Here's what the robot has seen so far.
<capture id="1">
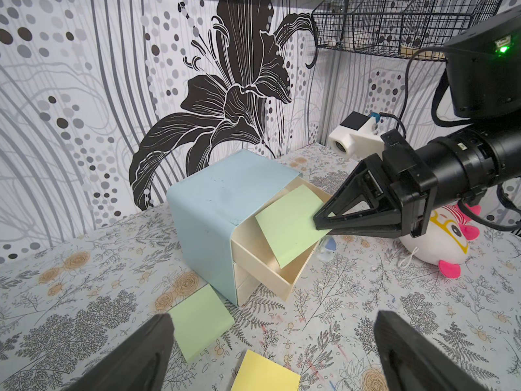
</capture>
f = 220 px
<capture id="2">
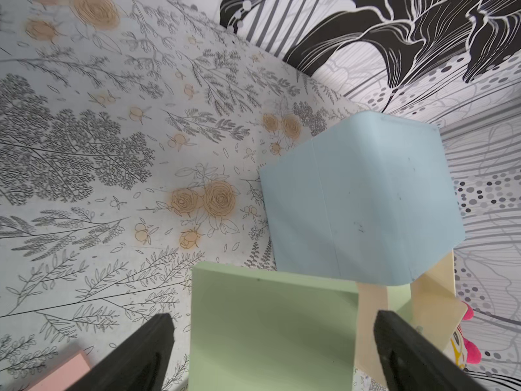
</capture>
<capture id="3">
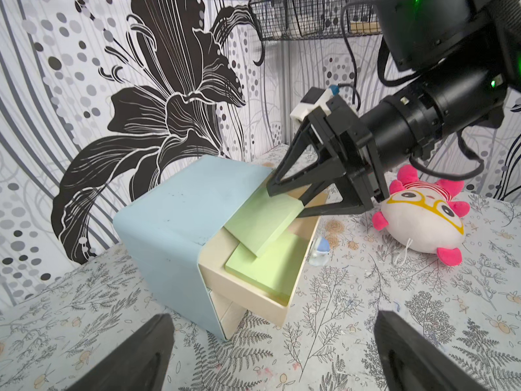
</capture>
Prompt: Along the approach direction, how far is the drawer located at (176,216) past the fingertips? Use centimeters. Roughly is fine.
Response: 14 cm.

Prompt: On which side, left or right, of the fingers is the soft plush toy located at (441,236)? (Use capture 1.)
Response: Right.

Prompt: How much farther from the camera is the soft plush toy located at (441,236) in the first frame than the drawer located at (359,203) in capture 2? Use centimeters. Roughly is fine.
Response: 22 cm.

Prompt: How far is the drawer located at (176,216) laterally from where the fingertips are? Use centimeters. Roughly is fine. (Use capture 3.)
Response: Left: 10 cm.

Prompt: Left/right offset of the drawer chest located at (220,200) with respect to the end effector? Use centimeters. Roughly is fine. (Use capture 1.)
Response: Left: 7 cm.

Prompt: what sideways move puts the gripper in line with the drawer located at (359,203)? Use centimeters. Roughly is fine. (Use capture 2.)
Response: Right: 7 cm.

